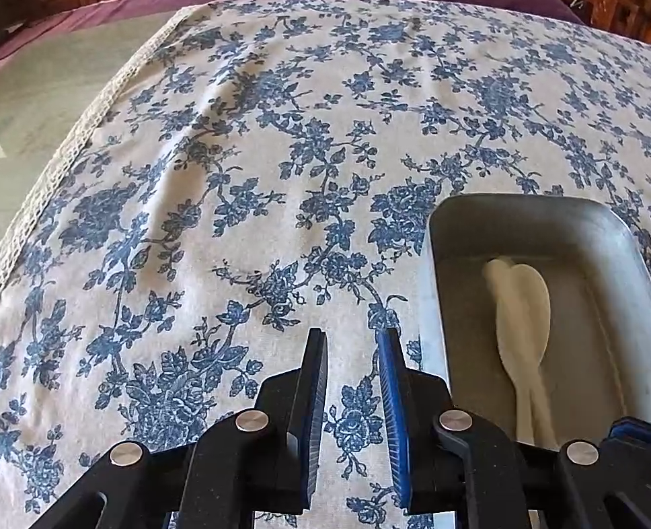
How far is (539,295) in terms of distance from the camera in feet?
0.661

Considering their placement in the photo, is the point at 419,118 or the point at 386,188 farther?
the point at 419,118

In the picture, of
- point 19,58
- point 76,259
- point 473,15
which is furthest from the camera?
point 19,58

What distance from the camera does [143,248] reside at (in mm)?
255

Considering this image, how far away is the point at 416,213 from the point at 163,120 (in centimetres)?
24.2

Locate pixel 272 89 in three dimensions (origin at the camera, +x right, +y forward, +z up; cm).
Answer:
(-5.2, 36.6, 16.5)

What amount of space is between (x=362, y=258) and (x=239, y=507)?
196mm

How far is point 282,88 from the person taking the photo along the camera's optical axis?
1.204 feet

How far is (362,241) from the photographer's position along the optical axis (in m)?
0.255

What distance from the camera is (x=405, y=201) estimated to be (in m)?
0.274

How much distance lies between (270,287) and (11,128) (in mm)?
422

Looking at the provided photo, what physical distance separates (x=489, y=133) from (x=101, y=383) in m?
0.336

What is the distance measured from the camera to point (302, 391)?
94 mm

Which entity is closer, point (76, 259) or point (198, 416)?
point (198, 416)

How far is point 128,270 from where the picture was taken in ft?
0.808

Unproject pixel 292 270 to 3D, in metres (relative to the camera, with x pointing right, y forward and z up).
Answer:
(-0.019, 0.244, -0.004)

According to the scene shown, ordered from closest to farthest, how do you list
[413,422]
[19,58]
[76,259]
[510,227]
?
1. [413,422]
2. [510,227]
3. [76,259]
4. [19,58]

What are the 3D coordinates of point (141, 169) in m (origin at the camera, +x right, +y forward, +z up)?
(-0.151, 0.307, 0.075)

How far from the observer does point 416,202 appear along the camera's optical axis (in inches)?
10.74

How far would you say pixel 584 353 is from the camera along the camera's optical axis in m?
0.200

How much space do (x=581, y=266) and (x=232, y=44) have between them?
43.8 centimetres

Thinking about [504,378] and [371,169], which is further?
[371,169]

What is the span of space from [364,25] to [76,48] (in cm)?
45.2
